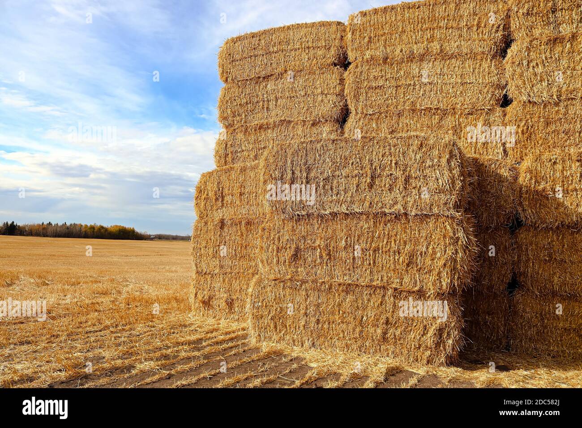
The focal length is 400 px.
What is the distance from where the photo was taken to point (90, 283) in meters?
11.2

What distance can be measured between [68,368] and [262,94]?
5.83 metres

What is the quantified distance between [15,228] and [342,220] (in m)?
48.9

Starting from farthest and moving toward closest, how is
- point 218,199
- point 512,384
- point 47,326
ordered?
point 218,199
point 47,326
point 512,384

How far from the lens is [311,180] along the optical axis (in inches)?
229

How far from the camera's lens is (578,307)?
18.5 ft

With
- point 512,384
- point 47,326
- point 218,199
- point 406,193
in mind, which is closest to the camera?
point 512,384

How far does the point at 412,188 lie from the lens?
5293 millimetres

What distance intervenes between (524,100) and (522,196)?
1.59m

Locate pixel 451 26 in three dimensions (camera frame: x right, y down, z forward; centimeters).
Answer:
(274, -320, 680)

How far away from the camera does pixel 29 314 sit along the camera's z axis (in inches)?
288

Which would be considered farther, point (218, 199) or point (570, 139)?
point (218, 199)

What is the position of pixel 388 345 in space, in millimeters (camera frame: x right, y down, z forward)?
(1310, 1773, 5367)

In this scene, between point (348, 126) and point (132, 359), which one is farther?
point (348, 126)

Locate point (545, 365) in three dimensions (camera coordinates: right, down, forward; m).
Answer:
(3.39, 2.01, 5.32)

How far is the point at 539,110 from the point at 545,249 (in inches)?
85.5

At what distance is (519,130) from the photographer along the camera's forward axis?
20.7 ft

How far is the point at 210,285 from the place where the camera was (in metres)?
7.88

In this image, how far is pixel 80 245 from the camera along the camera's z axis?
3325 cm

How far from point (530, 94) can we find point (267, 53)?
189 inches

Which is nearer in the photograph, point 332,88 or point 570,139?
point 570,139

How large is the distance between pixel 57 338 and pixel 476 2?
8.49 meters

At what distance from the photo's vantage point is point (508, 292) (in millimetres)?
6012
